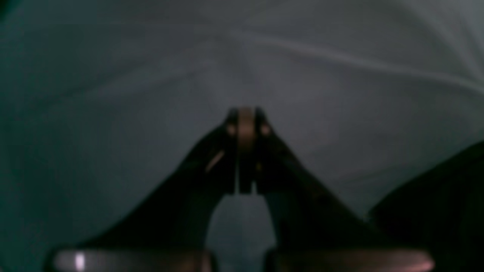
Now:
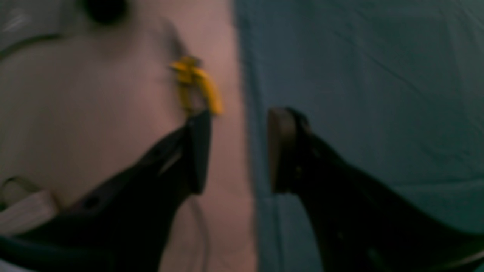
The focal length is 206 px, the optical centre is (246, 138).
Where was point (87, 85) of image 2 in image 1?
out of view
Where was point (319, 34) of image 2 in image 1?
[24, 152]
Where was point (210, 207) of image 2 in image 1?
out of view
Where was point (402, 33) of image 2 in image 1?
[140, 113]
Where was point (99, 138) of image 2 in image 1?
out of view
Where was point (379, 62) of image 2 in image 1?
[123, 165]
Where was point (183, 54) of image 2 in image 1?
out of view
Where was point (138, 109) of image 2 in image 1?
out of view
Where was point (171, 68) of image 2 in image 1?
out of view
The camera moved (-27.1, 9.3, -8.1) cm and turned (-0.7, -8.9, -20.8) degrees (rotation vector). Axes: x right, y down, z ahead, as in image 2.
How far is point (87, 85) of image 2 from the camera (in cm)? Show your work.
In image 1: out of view, so can't triangulate
Depth ~ 34.1 cm
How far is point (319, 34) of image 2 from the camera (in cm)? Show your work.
In image 1: (24, 152)
Lens distortion: small
Without the rotation = (24, 152) rotated by (0.7, 8.9, 20.8) degrees = (91, 84)
Disparity in x = 91 - 319 = -228 px
Pixels from centre = 91 - 246 = -155 px
Depth = (focal length * move right - pixels from centre * move ahead) / disparity = (206 * (-27.1) - (-155) * (-8.1)) / (-228) = (-5582.6 - 1255.5) / (-228) = -6838.1 / (-228) = 30.0 cm
